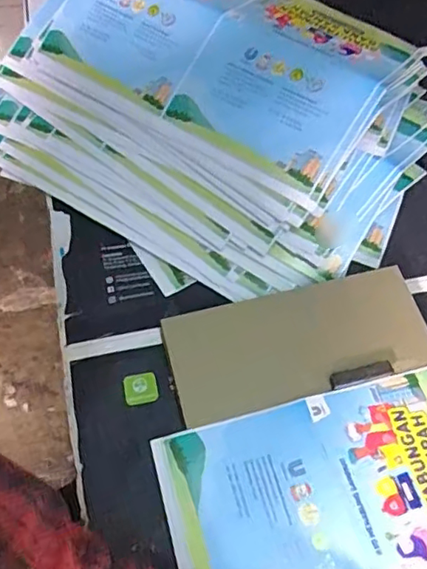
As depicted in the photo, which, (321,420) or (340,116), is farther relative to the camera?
(340,116)

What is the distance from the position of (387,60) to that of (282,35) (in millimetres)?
95

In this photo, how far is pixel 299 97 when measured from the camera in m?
0.460

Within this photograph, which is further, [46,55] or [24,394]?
[24,394]

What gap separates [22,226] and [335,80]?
1222 mm

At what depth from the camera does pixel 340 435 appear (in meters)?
0.403

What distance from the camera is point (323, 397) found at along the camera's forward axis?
415mm

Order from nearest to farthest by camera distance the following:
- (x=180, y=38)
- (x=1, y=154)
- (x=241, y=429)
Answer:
(x=241, y=429) → (x=180, y=38) → (x=1, y=154)

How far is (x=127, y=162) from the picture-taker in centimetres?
51.3

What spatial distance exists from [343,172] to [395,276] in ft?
0.322

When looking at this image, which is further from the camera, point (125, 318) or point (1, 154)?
point (1, 154)

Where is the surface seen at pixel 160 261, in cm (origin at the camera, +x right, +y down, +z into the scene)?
(-4.8, -2.1, 50.0)

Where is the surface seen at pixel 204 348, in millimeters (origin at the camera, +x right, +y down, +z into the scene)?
(-7, 49, 432)

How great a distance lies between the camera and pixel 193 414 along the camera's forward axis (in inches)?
16.11

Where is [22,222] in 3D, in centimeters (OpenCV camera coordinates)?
(-53.2, -17.2, 152.3)

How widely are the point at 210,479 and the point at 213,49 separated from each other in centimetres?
35.8

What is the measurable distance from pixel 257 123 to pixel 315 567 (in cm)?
33.2

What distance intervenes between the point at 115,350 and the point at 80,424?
6.5 centimetres

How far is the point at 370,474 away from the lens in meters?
0.390

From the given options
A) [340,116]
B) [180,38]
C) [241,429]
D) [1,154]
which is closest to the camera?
[241,429]

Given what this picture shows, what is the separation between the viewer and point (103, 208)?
0.514 meters

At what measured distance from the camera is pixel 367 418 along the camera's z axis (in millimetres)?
410

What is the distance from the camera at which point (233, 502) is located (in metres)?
0.379
